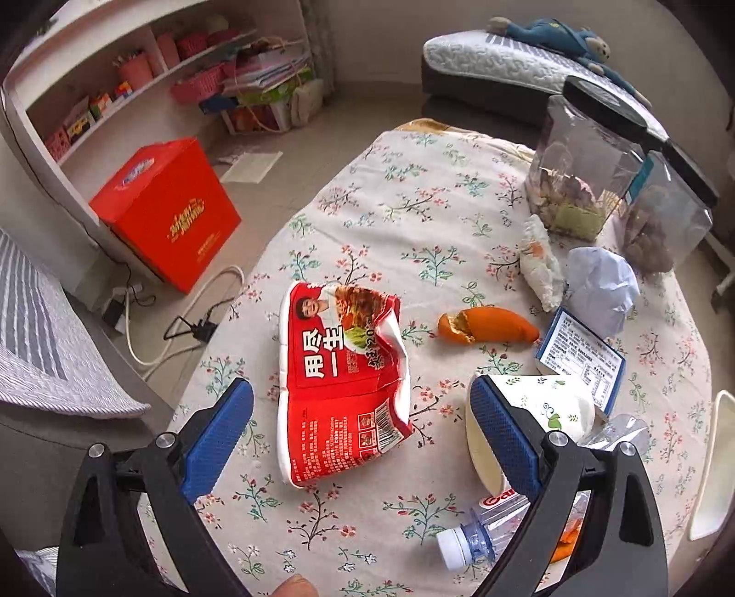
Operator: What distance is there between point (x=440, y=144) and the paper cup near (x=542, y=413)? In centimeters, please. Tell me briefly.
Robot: Looks like 33.4 cm.
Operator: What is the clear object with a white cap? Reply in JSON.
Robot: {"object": "bottle"}
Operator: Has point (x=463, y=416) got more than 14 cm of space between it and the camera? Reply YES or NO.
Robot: YES
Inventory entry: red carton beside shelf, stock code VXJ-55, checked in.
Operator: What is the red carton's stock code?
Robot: The red carton's stock code is VXJ-55.
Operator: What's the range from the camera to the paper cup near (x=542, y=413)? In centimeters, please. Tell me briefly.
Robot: Depth: 13.5 cm.
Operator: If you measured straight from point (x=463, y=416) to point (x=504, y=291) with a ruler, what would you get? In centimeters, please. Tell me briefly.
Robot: That's roughly 11.5 cm.
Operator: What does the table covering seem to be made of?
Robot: It seems to be made of fabric.
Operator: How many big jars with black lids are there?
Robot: Two jars
